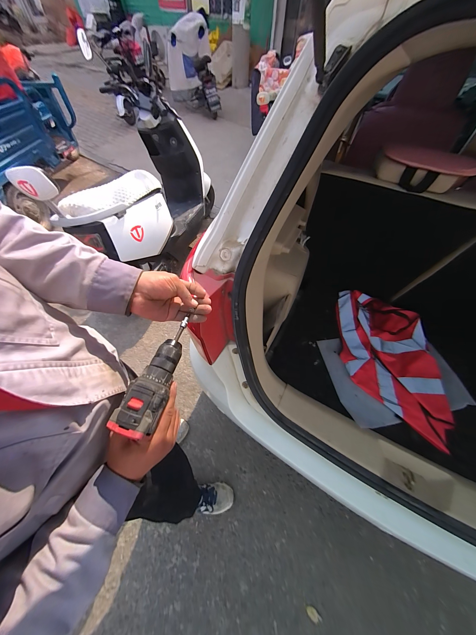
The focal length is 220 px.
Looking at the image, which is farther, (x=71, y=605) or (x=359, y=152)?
(x=359, y=152)

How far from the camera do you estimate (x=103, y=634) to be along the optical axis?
0.78 metres

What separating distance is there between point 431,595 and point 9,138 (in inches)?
151.29

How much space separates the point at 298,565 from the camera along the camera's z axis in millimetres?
902

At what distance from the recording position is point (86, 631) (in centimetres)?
78.1

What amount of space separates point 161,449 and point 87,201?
49.09 inches

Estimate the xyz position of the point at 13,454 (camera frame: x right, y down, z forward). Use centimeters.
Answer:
(-20.7, 12.6, 20.0)

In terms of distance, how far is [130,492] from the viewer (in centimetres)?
30.9

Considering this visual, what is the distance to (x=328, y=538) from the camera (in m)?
0.95

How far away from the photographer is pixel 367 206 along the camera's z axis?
2.021 feet

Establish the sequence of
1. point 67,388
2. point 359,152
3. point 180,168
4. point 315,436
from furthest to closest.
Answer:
1. point 180,168
2. point 359,152
3. point 315,436
4. point 67,388

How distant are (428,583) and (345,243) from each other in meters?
1.47

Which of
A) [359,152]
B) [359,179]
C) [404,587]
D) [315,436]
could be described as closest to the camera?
[359,179]

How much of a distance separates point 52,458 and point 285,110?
2.127 ft

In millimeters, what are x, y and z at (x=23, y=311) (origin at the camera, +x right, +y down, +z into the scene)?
(-234, -7, 235)

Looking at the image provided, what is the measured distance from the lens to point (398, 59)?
0.32 m

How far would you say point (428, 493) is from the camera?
1.882 ft

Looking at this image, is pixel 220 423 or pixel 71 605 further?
pixel 220 423

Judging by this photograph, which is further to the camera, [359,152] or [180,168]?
[180,168]

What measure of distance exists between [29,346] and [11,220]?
178 millimetres

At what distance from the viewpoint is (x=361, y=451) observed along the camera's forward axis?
0.60m

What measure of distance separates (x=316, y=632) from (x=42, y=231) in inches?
59.70

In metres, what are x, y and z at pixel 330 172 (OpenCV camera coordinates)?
(0.241, -0.378, 0.563)
